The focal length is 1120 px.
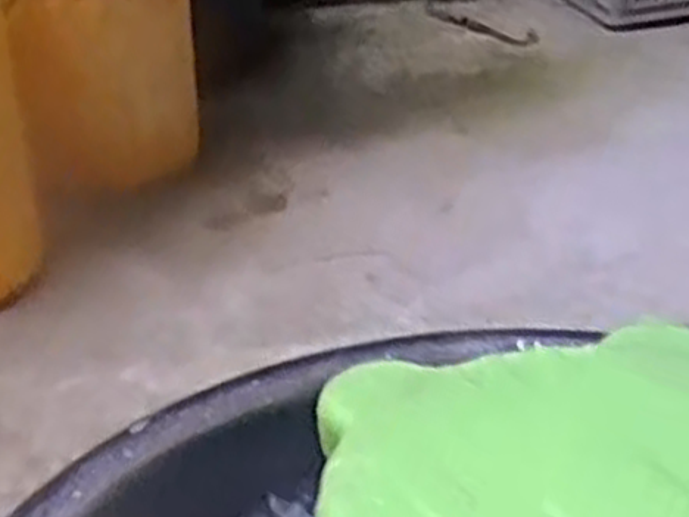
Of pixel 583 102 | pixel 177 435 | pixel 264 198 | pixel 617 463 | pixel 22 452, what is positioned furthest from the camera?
pixel 583 102

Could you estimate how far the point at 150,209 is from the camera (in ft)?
4.320

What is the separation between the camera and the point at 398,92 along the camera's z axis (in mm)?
1744

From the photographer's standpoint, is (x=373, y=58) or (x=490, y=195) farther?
(x=373, y=58)

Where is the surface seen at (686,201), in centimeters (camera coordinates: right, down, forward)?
(37.2, -6.3, 124.2)

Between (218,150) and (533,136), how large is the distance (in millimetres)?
503

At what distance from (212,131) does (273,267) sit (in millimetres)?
367

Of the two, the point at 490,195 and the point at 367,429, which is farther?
the point at 490,195

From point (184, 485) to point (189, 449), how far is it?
2.0 centimetres

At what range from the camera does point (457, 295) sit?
118.9cm

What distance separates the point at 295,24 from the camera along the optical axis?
74.93 inches

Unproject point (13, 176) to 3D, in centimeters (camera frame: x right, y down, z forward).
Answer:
(-33.3, -8.3, 111.6)

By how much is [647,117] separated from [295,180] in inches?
21.67

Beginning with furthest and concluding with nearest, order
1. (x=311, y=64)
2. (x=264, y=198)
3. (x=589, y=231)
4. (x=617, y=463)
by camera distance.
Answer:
(x=311, y=64), (x=264, y=198), (x=589, y=231), (x=617, y=463)

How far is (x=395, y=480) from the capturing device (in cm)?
44.6

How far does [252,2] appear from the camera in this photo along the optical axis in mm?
1837

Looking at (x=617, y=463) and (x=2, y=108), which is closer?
(x=617, y=463)

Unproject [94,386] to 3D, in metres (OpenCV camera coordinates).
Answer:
(-0.229, 0.118, 1.021)

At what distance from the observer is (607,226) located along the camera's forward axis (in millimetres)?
1219

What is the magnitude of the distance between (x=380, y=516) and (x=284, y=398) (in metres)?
0.236

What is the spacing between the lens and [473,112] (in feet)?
5.564

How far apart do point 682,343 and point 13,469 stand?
0.591m

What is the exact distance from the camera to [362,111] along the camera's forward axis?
5.749 feet
